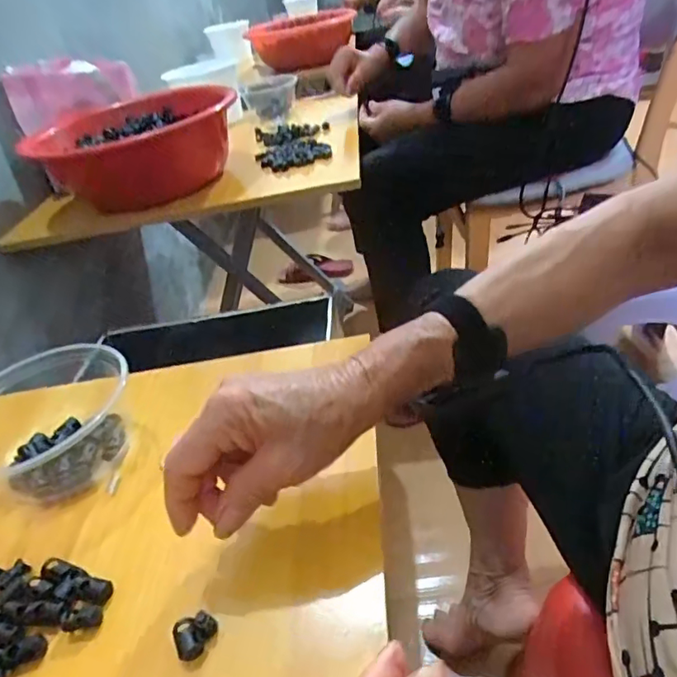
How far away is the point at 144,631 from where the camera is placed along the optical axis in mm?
294

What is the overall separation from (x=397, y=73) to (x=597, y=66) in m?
0.413

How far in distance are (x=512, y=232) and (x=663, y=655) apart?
87.6cm

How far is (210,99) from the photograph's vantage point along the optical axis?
0.989m

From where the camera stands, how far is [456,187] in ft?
3.303

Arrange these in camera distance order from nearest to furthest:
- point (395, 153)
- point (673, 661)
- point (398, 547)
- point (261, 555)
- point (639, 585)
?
point (673, 661) < point (639, 585) < point (261, 555) < point (398, 547) < point (395, 153)

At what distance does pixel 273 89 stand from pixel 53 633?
1135 mm

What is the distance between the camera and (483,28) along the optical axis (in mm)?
871

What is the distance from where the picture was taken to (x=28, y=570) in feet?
1.121

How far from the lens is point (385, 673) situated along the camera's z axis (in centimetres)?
19.0

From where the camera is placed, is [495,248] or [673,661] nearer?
[673,661]

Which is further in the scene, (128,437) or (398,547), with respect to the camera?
(398,547)

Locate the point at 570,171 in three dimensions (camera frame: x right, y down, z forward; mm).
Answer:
(437, -312, 961)

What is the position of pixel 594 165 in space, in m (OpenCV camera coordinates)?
(0.484, -0.324, 0.960)

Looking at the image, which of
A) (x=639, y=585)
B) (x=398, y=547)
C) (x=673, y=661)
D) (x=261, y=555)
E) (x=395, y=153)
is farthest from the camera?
(x=395, y=153)

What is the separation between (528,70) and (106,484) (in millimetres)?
834

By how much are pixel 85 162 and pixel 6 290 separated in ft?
0.962

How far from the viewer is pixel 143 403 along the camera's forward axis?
0.464 meters

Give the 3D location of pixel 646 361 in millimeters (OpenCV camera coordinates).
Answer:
(670, 50, 1069)

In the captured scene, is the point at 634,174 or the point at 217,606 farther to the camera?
the point at 634,174

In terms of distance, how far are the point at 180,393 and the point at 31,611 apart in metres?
0.197

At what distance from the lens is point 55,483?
0.392 m

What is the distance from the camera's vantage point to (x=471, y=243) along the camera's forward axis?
1.050m
